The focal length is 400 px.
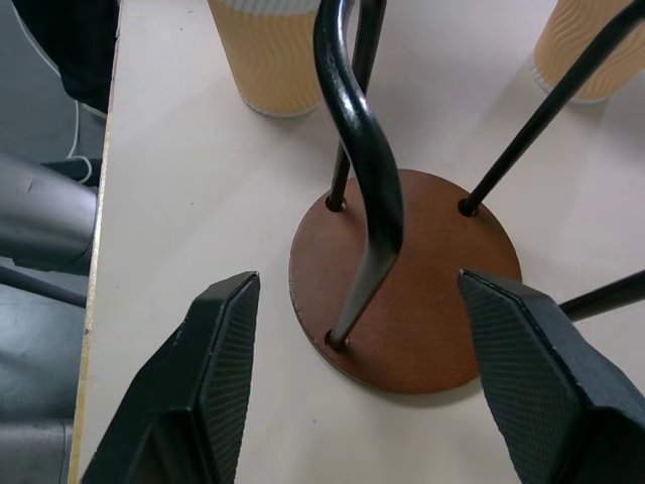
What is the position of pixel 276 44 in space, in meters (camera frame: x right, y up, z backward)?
(-0.018, 0.090, -0.179)

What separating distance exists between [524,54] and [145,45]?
0.24m

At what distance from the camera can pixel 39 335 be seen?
2.974ft

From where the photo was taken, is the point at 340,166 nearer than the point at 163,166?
Yes

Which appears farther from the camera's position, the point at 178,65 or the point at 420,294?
the point at 178,65

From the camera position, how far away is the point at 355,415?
6.45 inches

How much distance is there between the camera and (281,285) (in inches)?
7.28

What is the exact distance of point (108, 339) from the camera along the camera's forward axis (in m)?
0.17

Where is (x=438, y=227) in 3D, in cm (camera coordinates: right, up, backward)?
(5.9, 0.7, -19.3)

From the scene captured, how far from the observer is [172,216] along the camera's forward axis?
0.643 ft

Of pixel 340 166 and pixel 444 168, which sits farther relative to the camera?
pixel 444 168

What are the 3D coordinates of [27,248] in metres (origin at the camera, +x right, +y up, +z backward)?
(-0.270, -0.005, -0.368)

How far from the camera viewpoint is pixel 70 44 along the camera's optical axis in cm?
91.5

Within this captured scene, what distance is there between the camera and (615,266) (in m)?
0.20

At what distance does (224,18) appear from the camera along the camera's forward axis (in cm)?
17.4

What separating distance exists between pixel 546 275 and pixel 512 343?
14.0 cm

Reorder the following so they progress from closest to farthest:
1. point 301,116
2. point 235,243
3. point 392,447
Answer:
point 392,447 < point 235,243 < point 301,116

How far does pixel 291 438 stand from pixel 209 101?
180mm

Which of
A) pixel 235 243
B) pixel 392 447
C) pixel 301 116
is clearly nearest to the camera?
pixel 392 447

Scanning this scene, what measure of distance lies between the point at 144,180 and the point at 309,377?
0.419 feet

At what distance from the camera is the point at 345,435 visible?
0.16 meters

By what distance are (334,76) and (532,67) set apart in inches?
9.54

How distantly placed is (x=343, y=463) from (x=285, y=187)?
5.08 inches
